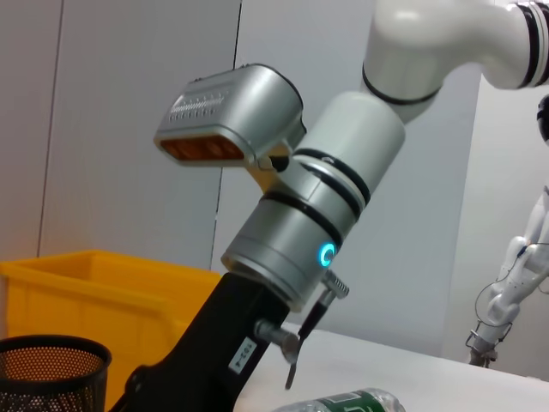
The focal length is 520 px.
**Question:** Distance of the pen holder at (51, 369) from the lens?
**Answer:** About 1.2 feet

**Question:** Pixel (503, 149) — depth?
**Answer:** About 7.8 feet

**Question:** depth of pixel (526, 276)
**Answer:** About 6.1 feet

**Question:** Work out how far pixel (485, 216) is from the camera's viewpoint.
**Answer:** About 7.9 feet

**Question:** Report the depth value at pixel (455, 317).
**Answer:** About 8.0 feet

**Question:** Between the pen holder at (51, 369) and pixel (132, 313), what's the distance?
**Answer:** About 0.3 feet

**Question:** In this picture, how far from the camera is pixel (505, 304)?
**Answer:** About 6.2 feet

**Question:** Need the farther of pixel (132, 313) and pixel (377, 354) from the camera.
**Answer:** Pixel (377, 354)

